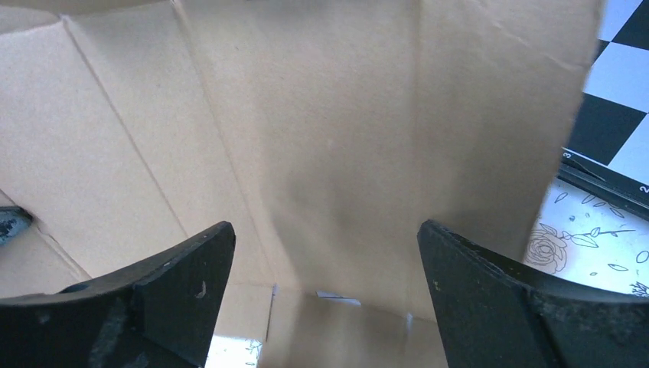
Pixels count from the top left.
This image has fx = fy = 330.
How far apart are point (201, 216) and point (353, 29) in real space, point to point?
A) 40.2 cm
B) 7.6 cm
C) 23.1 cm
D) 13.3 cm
D

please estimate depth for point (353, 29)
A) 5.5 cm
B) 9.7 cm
B

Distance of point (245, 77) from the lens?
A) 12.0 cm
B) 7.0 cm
A

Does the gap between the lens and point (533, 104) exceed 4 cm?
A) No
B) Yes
B

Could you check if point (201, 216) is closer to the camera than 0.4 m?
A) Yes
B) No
A

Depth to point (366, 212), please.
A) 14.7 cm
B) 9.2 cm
A

